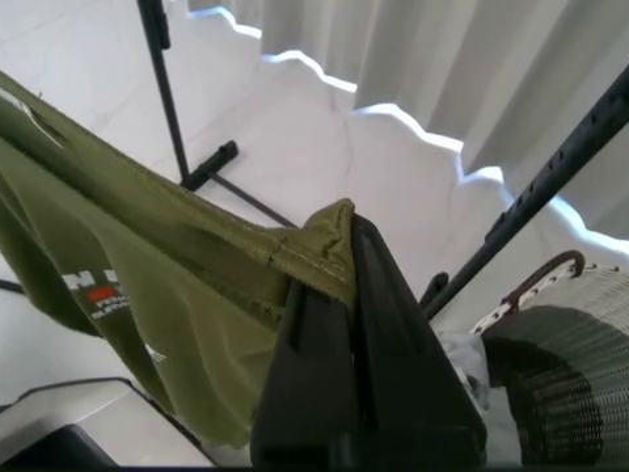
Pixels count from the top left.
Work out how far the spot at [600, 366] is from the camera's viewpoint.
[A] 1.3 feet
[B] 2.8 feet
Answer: B
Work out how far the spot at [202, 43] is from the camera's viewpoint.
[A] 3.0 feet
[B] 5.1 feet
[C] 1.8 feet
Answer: B
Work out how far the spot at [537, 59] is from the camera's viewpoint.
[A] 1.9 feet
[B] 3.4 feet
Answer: B
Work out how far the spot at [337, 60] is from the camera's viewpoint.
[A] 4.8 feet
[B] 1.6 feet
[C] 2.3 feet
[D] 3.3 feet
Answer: A
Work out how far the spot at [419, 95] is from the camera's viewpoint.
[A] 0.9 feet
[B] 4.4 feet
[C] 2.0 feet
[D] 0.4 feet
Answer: B
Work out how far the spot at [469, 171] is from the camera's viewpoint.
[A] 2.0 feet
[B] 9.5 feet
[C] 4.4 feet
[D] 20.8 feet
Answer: C
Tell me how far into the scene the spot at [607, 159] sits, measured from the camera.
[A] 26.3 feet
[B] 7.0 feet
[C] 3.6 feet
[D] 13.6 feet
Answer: C
